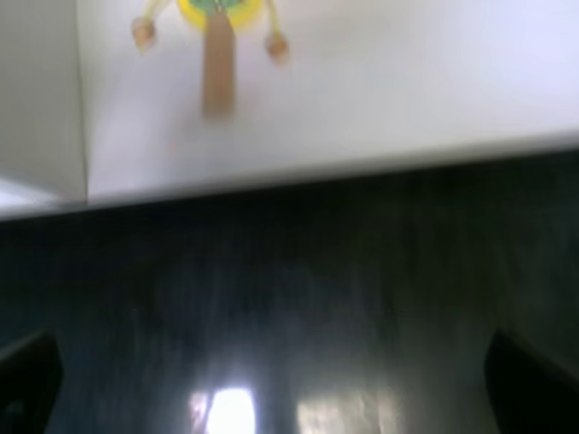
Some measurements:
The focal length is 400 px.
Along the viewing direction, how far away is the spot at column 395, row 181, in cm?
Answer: About 30.9 cm.
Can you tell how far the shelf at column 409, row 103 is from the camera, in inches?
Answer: Around 8.8 in.
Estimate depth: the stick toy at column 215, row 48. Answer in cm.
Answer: It's 22.1 cm away.
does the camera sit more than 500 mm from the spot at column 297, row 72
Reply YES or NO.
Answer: NO
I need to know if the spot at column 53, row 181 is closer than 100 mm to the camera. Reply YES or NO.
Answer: NO
